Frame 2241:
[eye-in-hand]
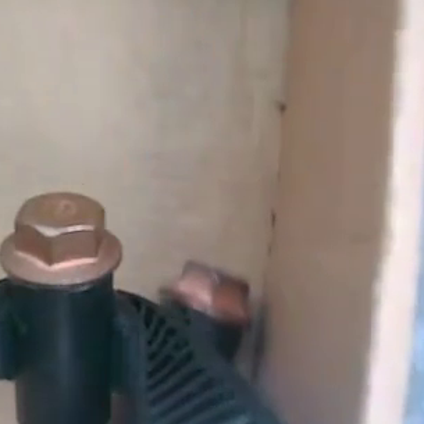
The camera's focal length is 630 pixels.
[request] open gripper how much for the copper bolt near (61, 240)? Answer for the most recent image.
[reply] approx. 0.8 inches
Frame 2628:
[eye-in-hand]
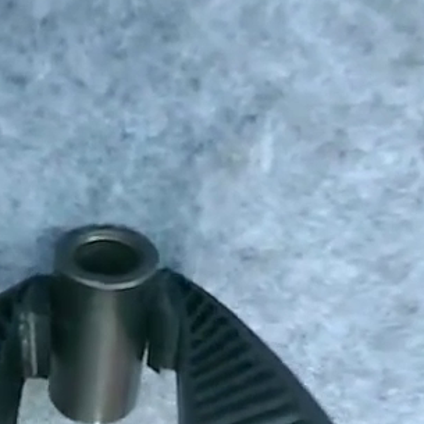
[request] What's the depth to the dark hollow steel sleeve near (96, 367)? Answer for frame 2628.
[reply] approx. 4.5 inches
